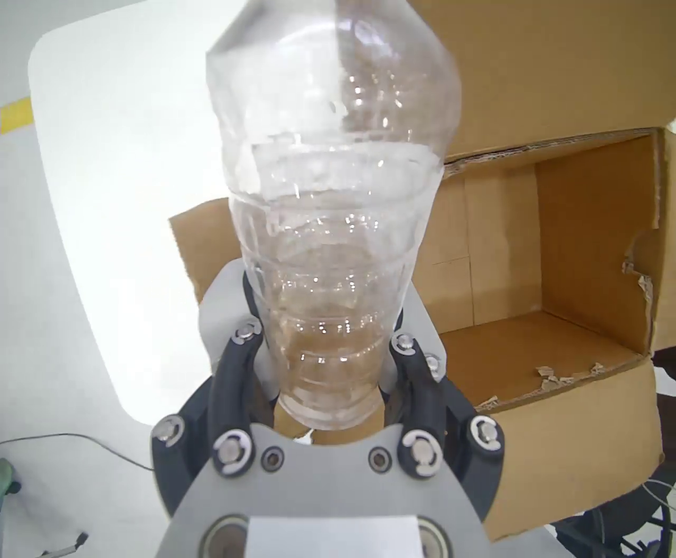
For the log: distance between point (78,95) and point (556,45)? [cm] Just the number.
50.1
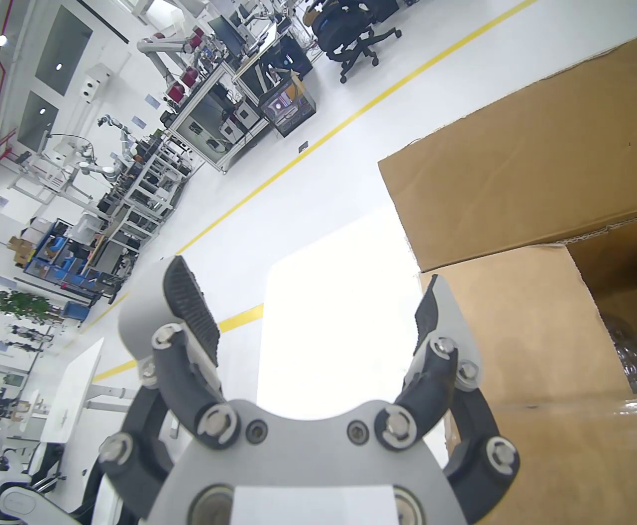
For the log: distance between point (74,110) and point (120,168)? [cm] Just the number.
261.5
